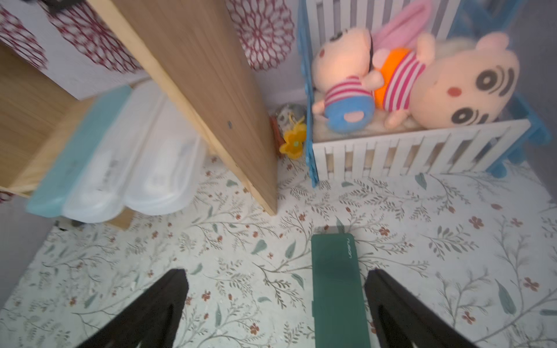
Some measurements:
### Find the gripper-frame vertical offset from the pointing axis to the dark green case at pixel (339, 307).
You need 0.203 m down.

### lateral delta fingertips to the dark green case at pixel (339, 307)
0.090 m right, roughly.

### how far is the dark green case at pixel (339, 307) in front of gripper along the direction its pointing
0.107 m or so.

